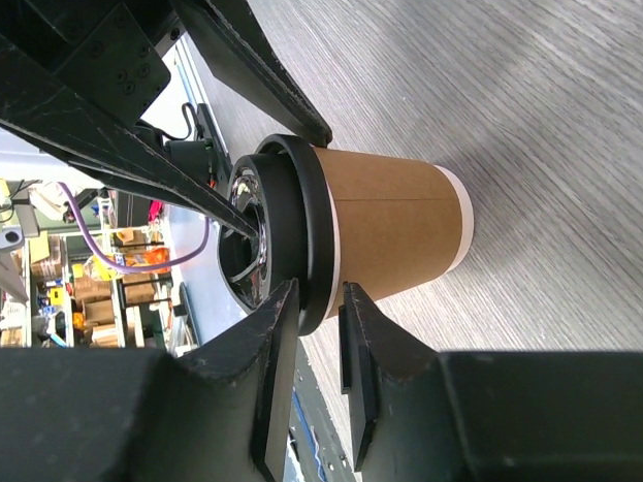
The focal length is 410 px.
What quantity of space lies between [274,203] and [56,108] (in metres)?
0.072

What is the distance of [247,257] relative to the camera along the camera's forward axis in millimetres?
190

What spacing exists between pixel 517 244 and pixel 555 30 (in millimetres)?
88

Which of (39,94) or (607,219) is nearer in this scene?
(39,94)

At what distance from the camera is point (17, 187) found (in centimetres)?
83.9

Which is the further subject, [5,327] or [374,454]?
[5,327]

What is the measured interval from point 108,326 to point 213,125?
3.483 metres

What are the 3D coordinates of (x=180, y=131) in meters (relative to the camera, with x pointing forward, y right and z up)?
(0.751, -0.262, 0.203)

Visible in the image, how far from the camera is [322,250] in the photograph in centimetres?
14.3

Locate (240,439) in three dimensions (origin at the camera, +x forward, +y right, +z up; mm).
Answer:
(62, -12, -30)

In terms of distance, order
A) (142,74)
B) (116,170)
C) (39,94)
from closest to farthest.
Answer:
(39,94) → (116,170) → (142,74)

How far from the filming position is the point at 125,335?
3300mm

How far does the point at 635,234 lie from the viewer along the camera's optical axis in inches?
5.52

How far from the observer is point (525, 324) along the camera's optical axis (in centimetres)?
18.1

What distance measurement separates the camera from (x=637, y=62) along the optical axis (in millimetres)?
135

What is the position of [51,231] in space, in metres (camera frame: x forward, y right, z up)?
(3.939, -2.641, 0.091)

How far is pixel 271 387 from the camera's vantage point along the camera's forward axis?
0.087 meters

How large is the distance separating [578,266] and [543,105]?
6.7 centimetres

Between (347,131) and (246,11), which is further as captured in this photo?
(347,131)

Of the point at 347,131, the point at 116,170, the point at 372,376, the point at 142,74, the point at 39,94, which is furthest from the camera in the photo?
the point at 347,131

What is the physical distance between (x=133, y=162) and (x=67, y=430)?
0.124m

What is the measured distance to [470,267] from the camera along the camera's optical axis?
8.12 inches

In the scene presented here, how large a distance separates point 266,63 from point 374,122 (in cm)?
12.1
